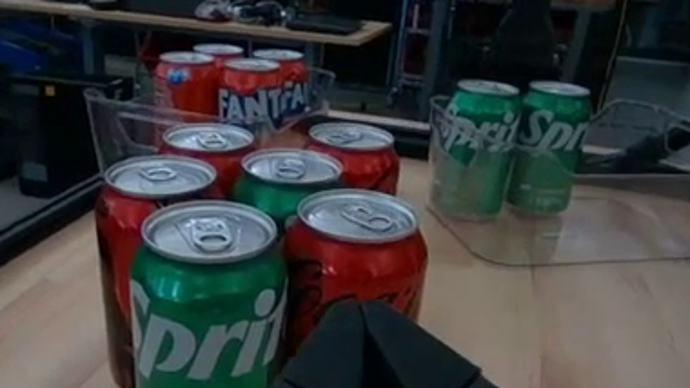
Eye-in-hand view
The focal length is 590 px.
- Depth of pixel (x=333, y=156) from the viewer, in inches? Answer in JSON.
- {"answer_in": 14.1}
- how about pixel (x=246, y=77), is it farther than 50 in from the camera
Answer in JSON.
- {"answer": false}
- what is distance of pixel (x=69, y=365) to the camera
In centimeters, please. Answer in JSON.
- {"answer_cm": 33.3}
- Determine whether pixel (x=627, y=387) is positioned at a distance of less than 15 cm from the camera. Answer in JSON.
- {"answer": false}
